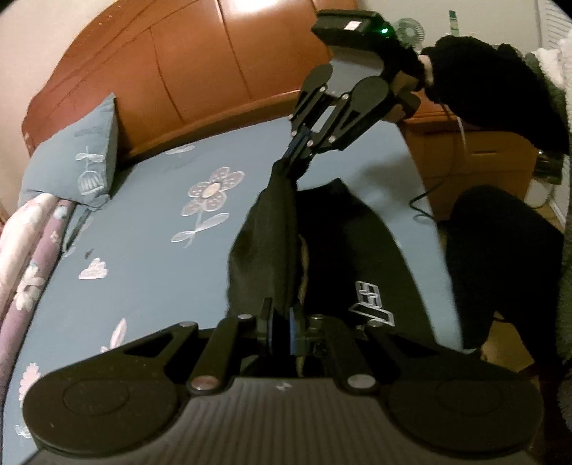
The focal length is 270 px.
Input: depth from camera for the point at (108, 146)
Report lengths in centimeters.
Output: approximately 76.9 cm
